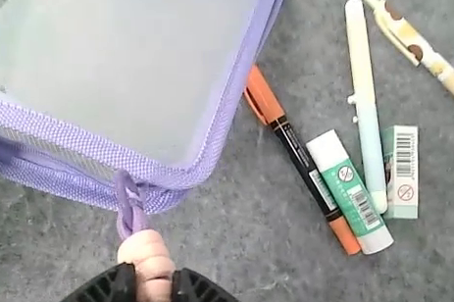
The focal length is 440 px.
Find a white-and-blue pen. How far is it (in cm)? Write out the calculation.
Position in the image: (364, 98)
Edges: (349, 0), (375, 209)
Span in pixels = √((375 - 349)² + (209 - 0)²) = 211 px
Physical span ≈ 14.4 cm
Depth = focal length · physical span / span in pixels = 440 · 14.4 / 211 = 30.0 cm
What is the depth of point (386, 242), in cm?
27.7
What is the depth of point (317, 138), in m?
0.286
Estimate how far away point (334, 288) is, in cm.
29.1
